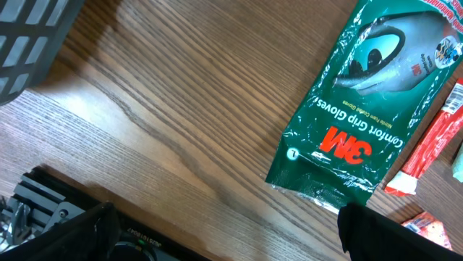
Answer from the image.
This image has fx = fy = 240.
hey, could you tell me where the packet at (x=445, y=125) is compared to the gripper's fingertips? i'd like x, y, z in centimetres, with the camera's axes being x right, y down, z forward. (24.9, -4.0, 17.4)
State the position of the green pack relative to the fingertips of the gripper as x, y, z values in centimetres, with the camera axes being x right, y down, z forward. (16.6, -10.7, 14.1)
